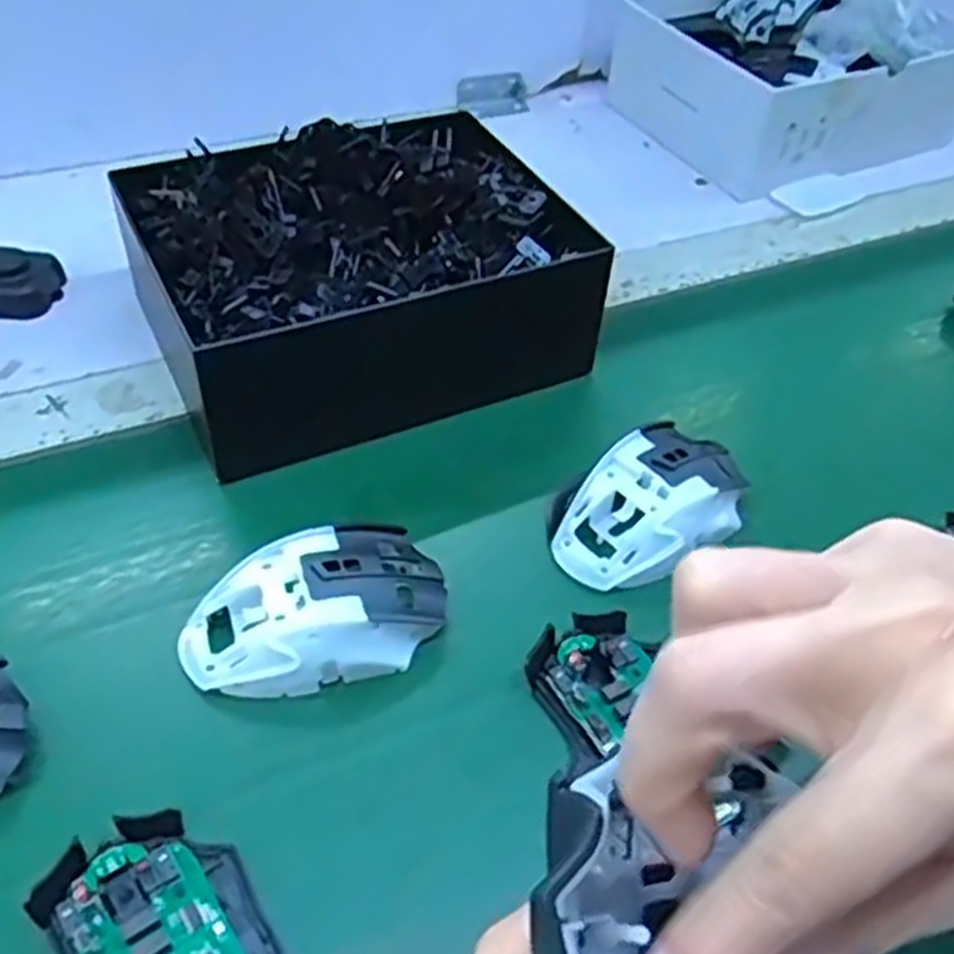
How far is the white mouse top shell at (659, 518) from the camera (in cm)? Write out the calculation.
Endpoints: (555, 564), (732, 456)
Actual size: about 10.4 cm
Apparent size = sqrt((732 - 555)^2 + (564 - 456)^2) = 207 px
Focal length: about 930 px
Distance = focal length * actual size / apparent size = 930 * 10.4 / 207 = 46.7 cm
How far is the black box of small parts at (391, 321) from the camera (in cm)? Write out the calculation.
Endpoints: (171, 375), (610, 245)
Actual size: about 26.7 cm
Apparent size = sqrt((610 - 171)^2 + (375 - 245)^2) = 458 px
Distance = focal length * actual size / apparent size = 930 * 26.7 / 458 = 54.2 cm
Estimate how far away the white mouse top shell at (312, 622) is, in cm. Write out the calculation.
Endpoints: (176, 644), (444, 577)
Actual size: about 12.2 cm
Apparent size = sqrt((444 - 176)^2 + (644 - 577)^2) = 276 px
Distance = focal length * actual size / apparent size = 930 * 12.2 / 276 = 41.1 cm
